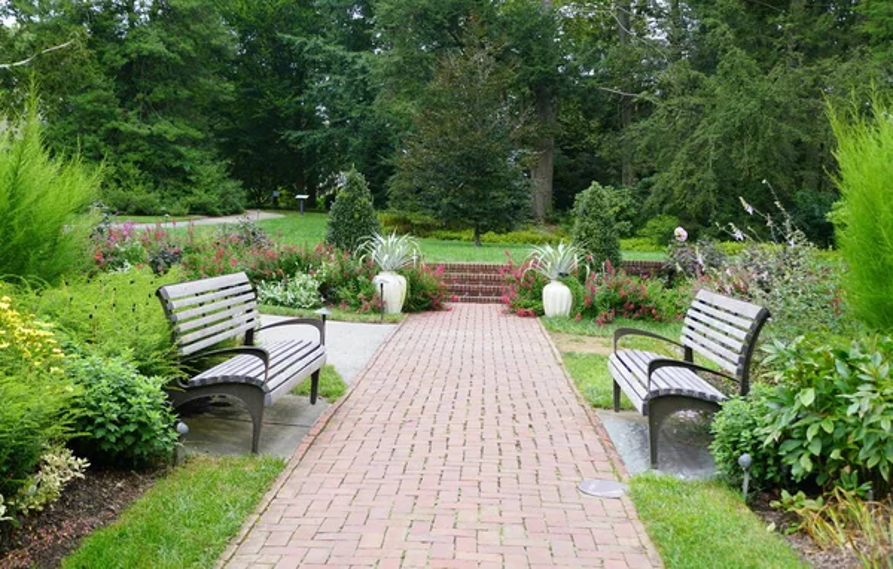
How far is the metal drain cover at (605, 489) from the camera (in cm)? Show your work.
Edge pixels: (577, 486), (627, 490)
Actual size ≈ 29.7 cm
Apparent size = √((627 - 577)² + (490 - 486)²) = 50 px
Focal length ≈ 710 px
Depth = focal length · actual size / apparent size = 710 · 29.7 / 50 = 421.7 cm
